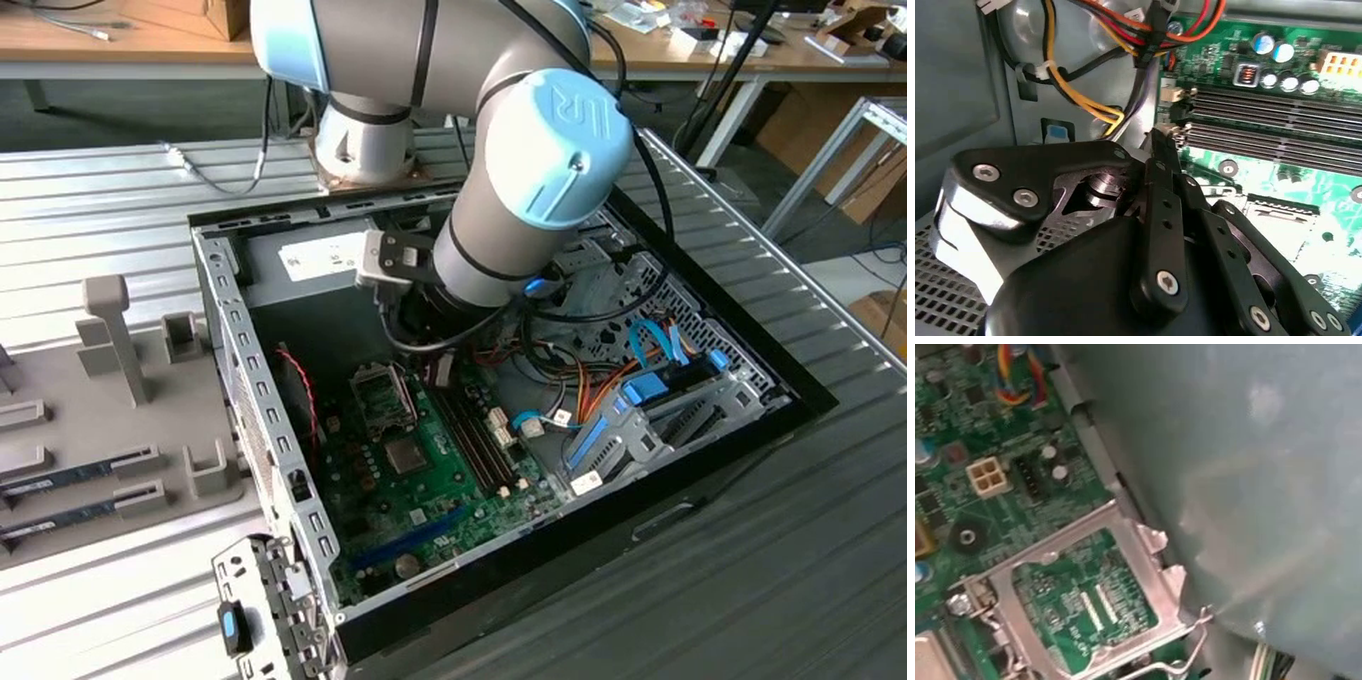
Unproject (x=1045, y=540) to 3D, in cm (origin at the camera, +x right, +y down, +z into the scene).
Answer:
(-2.9, 0.9, 15.4)

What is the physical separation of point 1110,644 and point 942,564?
0.205 ft

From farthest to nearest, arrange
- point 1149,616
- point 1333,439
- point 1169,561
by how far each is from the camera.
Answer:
point 1149,616 > point 1169,561 > point 1333,439

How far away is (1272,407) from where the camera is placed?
0.063m

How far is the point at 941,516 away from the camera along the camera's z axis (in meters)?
0.168

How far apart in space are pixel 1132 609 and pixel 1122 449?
2.27 inches

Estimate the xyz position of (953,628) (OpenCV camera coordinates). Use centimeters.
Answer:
(-6.0, 3.8, 16.2)

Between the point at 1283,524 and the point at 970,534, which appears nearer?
the point at 1283,524

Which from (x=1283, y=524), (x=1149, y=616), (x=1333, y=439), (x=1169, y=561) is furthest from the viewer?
(x=1149, y=616)

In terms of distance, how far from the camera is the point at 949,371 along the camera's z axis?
0.174m

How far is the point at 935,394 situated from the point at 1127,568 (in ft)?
0.293

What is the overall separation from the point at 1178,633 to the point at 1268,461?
9.0cm

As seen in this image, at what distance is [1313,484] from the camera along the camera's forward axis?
62 mm

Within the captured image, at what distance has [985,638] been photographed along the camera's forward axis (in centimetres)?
16.5

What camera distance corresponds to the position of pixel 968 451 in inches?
6.58

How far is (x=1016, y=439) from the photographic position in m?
0.175

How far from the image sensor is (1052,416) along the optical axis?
0.572 ft

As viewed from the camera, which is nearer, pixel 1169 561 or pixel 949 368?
pixel 1169 561

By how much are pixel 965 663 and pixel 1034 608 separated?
27 mm

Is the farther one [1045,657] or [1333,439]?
[1045,657]

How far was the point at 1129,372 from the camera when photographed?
120mm

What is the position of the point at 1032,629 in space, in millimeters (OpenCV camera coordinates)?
(-35, 39, 162)
